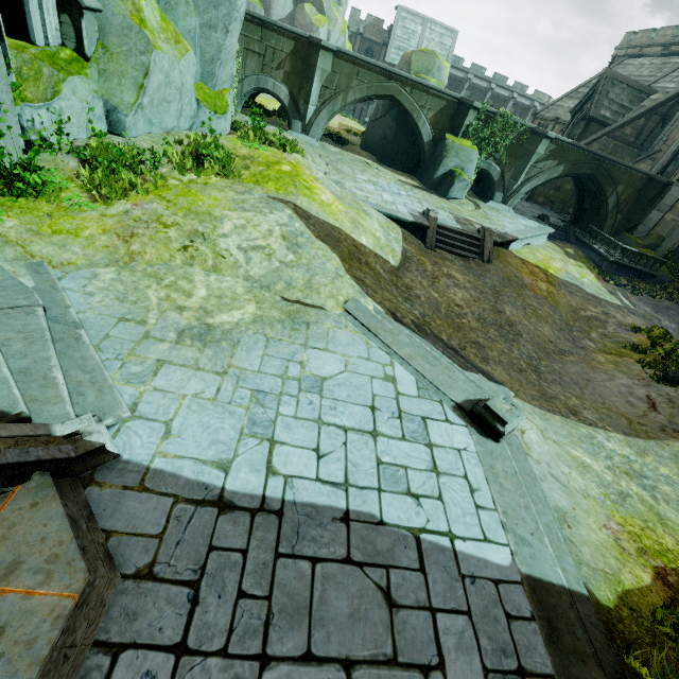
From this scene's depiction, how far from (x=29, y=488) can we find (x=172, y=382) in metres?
1.96

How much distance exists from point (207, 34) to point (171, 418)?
41.7 feet

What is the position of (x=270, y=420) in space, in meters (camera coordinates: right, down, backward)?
(-1.01, 1.18, -4.94)

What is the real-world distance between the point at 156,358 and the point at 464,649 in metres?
5.29

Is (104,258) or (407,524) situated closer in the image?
(407,524)

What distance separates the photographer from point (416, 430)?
5656 mm

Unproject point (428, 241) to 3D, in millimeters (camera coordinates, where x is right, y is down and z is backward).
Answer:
(4042, -4478, -15492)

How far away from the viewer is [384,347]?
23.4ft

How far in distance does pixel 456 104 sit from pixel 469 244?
1059 centimetres

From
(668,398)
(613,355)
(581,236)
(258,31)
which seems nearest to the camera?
(668,398)

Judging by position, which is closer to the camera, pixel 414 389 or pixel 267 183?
pixel 414 389

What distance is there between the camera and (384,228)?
13914 millimetres

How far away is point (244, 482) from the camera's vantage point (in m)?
4.15

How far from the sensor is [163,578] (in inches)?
127

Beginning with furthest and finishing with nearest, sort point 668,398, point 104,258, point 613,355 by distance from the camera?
point 613,355 → point 668,398 → point 104,258

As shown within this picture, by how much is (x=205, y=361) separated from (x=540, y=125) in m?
46.8

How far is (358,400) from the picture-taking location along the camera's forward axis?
5.76 m

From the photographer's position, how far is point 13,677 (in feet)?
7.75

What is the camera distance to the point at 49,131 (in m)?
7.96

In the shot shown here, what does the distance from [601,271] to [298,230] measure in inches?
887

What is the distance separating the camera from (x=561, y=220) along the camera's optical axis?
28.3 metres

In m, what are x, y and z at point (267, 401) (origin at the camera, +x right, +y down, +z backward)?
(-1.09, 0.95, -5.18)

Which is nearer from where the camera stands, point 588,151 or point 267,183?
point 267,183
